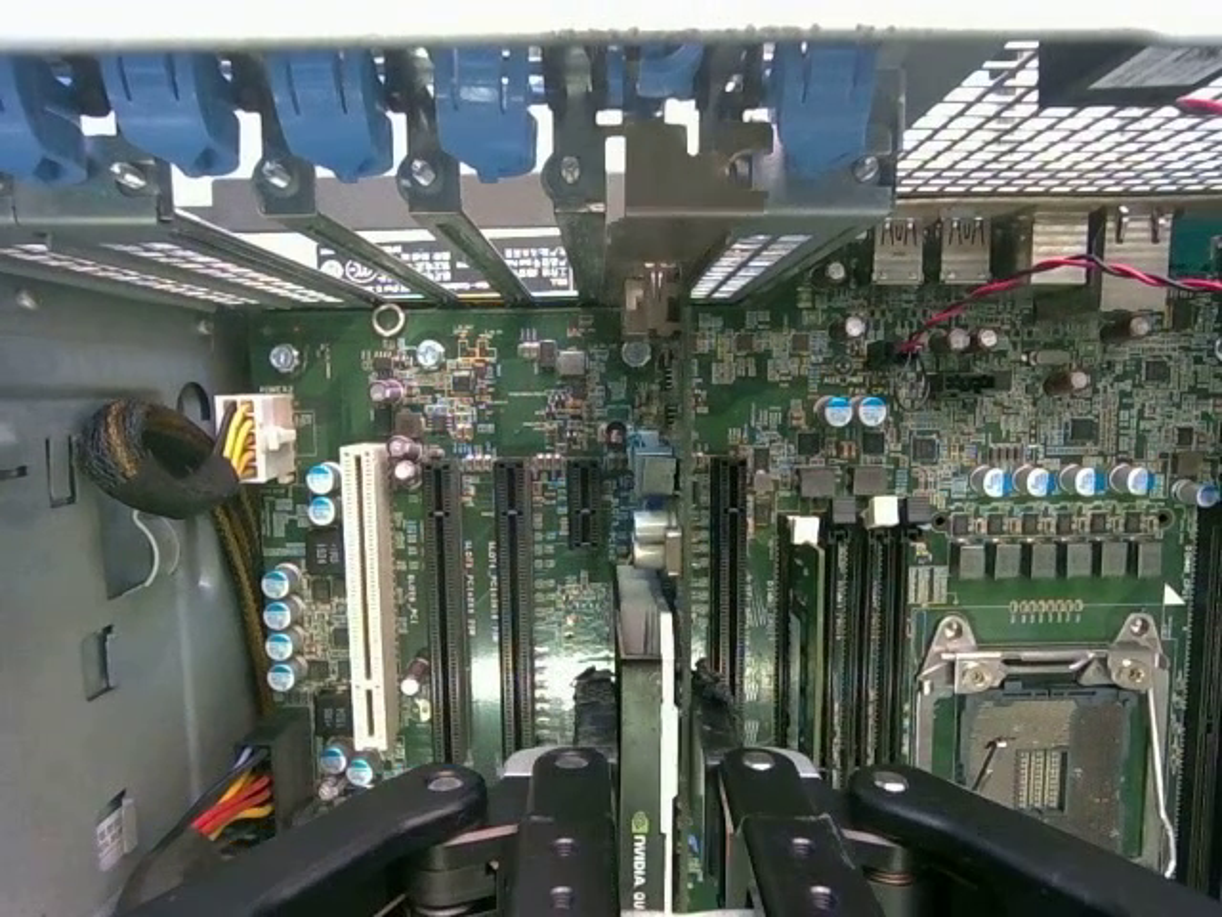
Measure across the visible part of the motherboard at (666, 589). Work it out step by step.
Physical span: about 26.9 cm
Edge pixels: (276, 619), (1196, 549)
Span in pixels = sqrt((1196 - 276)^2 + (619 - 549)^2) = 923 px
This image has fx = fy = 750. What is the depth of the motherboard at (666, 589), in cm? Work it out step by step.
Depth = focal length * physical span / span in pixels = 750 * 26.9 / 923 = 21.9 cm
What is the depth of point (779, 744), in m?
0.222
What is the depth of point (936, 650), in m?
0.221
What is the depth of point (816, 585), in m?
0.202
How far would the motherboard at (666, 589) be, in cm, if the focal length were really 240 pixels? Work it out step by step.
Depth = focal length * physical span / span in pixels = 240 * 26.9 / 923 = 7.0 cm
